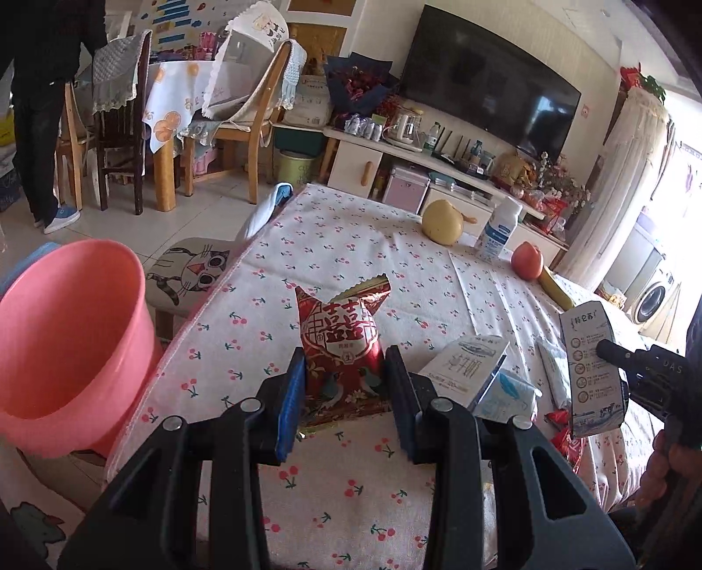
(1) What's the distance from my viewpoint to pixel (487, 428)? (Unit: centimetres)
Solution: Approx. 7 cm.
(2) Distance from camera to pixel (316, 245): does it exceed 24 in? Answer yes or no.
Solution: No.
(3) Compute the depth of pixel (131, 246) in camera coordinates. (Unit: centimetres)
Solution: Approx. 89 cm.
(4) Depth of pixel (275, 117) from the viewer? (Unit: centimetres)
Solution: Approx. 132 cm.
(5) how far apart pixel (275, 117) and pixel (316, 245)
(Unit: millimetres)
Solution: Approx. 1392 mm.
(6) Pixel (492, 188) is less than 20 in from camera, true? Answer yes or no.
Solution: No.
